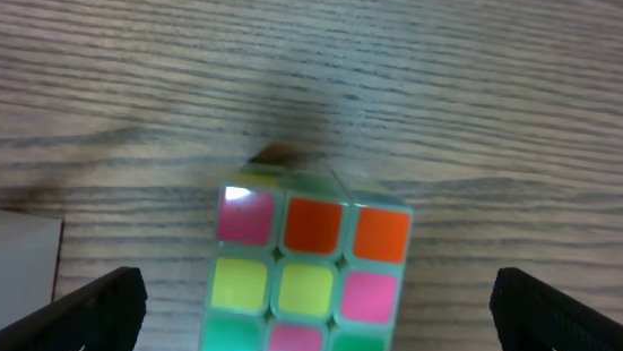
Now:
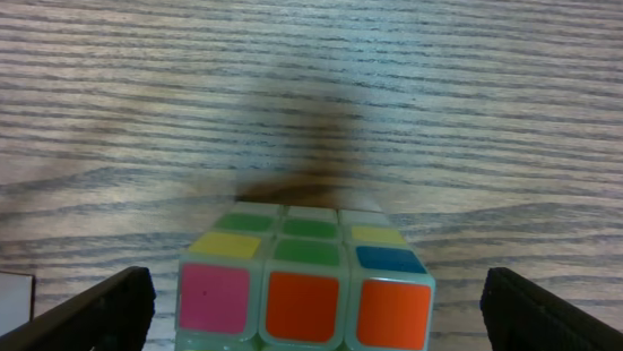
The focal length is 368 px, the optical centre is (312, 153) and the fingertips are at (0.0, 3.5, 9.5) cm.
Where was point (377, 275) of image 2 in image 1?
[370, 204]
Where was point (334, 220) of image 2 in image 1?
[332, 176]
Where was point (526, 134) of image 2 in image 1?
[489, 120]
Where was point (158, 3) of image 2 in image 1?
out of view
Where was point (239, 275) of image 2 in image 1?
[266, 199]
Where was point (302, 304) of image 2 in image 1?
[313, 224]
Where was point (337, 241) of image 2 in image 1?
[337, 187]
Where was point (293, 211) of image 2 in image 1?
[297, 170]
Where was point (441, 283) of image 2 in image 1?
[415, 241]
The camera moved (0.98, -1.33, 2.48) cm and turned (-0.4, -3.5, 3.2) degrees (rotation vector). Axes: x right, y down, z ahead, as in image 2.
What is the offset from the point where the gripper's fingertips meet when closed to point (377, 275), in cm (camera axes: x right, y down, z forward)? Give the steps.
In image 1: (370, 204)
Lens distortion: small
Without the rotation = (370, 204) rotated by (0.4, 3.5, -3.2) degrees = (396, 198)
Parallax in y = 198 - 275 = -77 px
Pixels from centre = 198 - 153 = 45 px
Depth = (focal length · move down - pixels from centre · move ahead) / parallax = (368 · (-1.33) - 45 · 2.48) / (-77) = (-489.44 - 111.6) / (-77) = -601.04 / (-77) = 7.8 cm
Right of the camera = (x - centre x) · depth / focal length = (377 - 312) · 7.8 / 368 = 1.4 cm
Down from the camera = (y - centre y) · depth / focal length = (275 - 153) · 7.8 / 368 = 2.6 cm
From the fingertips = (right, down, depth) - fingertips = (1.4, 2.6, 7.8) - (0.0, 3.5, 9.5) = (1.4, -0.9, -1.7) cm
Between the fingers? maybe
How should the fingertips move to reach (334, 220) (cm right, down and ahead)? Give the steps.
In image 1: (332, 176)
Lens distortion: small
Without the rotation = (332, 176) rotated by (0.4, 3.5, -3.2) degrees = (356, 172)
Parallax in y = 172 - 220 = -48 px
Pixels from centre = 172 - 153 = 19 px
Depth = (focal length · move down - pixels from centre · move ahead) / parallax = (368 · (-1.33) - 19 · 2.48) / (-48) = (-489.44 - 47.12) / (-48) = -536.56 / (-48) = 11.2 cm
Right of the camera = (x - centre x) · depth / focal length = (334 - 312) · 11.2 / 368 = 0.7 cm
Down from the camera = (y - centre y) · depth / focal length = (220 - 153) · 11.2 / 368 = 2.0 cm
From the fingertips = (right, down, depth) - fingertips = (0.7, 2.0, 11.2) - (0.0, 3.5, 9.5) = (0.7, -1.5, 1.7) cm
Between the fingers? no
